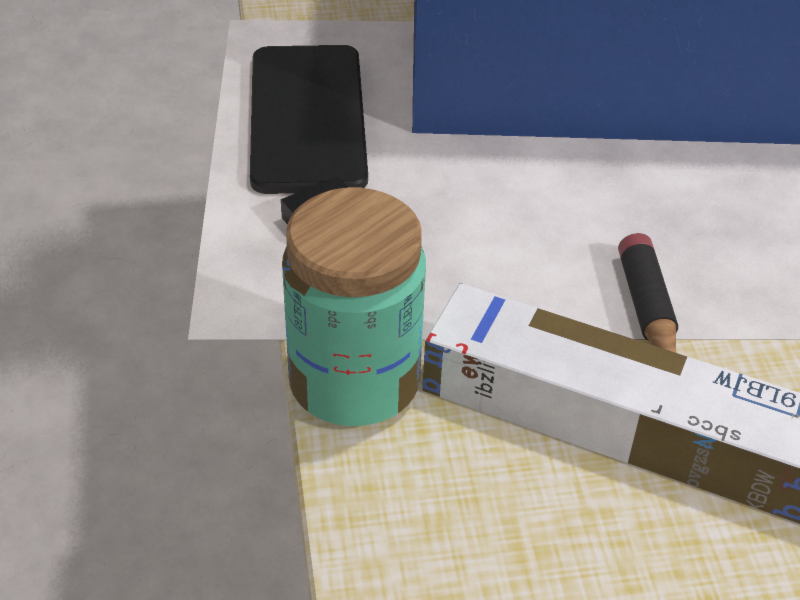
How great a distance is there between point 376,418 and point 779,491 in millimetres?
187

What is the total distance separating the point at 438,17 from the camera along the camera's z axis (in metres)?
0.708

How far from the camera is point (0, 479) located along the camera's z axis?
1.329 metres

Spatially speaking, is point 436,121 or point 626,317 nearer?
point 626,317

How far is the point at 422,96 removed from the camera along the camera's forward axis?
747 mm

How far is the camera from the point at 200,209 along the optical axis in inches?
64.71

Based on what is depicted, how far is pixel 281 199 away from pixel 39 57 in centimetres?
131.3

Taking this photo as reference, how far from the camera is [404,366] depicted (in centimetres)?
58.1

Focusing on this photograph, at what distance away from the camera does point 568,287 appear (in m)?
0.674

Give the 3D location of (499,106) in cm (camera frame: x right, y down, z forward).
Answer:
(6.0, -11.7, 75.2)

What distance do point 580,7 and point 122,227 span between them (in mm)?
1025

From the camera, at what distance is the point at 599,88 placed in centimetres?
74.1

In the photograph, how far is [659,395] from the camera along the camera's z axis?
0.571m

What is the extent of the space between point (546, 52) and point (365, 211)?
221 millimetres

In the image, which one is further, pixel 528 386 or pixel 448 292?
pixel 448 292

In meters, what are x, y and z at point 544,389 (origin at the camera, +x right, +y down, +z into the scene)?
(0.067, 0.042, 0.580)

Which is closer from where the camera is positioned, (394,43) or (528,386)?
(528,386)

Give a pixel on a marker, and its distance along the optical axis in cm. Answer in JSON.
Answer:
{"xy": [648, 291], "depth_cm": 64.7}
